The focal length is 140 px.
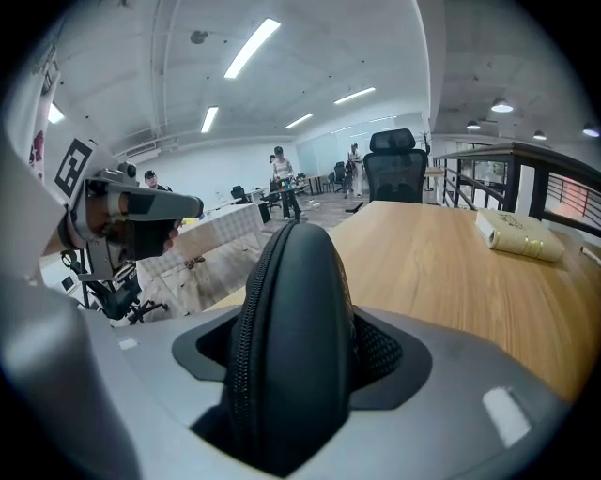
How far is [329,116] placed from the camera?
166.15 inches

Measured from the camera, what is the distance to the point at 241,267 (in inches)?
70.28

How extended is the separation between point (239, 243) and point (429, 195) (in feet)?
15.832

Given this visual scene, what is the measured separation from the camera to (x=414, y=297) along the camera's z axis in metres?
0.151

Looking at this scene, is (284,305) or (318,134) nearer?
(284,305)

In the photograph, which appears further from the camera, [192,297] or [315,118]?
[315,118]

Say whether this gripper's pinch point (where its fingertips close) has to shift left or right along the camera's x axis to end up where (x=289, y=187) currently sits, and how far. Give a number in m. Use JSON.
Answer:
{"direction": "left", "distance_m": 0.198}

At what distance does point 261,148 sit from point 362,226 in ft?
19.836

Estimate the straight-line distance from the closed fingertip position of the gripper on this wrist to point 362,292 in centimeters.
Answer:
12.7

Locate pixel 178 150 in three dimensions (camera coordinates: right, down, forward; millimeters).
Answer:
(-3780, -2716, 3182)

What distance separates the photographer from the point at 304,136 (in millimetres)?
5116

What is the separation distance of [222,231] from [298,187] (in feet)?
5.950

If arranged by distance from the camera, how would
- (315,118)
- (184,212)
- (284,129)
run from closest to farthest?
(184,212)
(315,118)
(284,129)

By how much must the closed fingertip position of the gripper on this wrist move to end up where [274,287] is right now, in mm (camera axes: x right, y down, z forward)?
(-8, -23, -24)

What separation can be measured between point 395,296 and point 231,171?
567.2 centimetres

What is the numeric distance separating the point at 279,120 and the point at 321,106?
1.850 meters

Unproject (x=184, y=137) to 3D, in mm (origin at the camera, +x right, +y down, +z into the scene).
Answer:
(-3575, -3101, 3087)

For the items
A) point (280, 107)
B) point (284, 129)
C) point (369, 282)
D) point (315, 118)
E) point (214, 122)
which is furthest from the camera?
point (284, 129)

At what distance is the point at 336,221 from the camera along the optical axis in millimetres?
2570

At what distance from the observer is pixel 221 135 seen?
3773 mm

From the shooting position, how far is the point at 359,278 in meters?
0.212

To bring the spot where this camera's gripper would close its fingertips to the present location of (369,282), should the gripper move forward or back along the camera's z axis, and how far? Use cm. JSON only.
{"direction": "forward", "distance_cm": 9.3}

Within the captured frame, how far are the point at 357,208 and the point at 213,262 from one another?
7.313 feet

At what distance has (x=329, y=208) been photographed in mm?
3455

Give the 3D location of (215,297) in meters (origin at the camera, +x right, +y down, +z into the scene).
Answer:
(-0.911, 0.653, 1.326)

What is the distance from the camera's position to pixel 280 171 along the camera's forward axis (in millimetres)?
2902

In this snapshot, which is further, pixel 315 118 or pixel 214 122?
pixel 315 118
